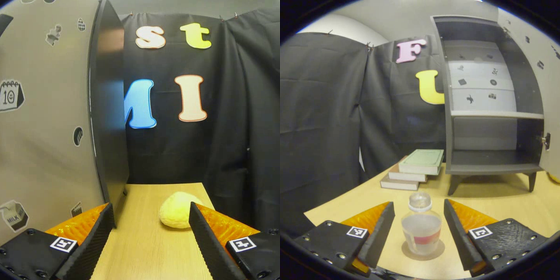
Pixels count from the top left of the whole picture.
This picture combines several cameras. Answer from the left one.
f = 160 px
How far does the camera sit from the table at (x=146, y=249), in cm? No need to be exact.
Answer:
Depth: 33 cm.
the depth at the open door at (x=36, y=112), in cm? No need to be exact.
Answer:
It's about 18 cm away.
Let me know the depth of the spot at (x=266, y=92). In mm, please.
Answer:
I'd estimate 534 mm.
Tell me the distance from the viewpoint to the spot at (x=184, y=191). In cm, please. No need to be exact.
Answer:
I'd say 68 cm.
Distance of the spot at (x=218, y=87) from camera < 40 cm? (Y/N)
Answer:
N.
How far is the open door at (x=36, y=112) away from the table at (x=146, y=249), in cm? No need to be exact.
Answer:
That's roughly 47 cm.
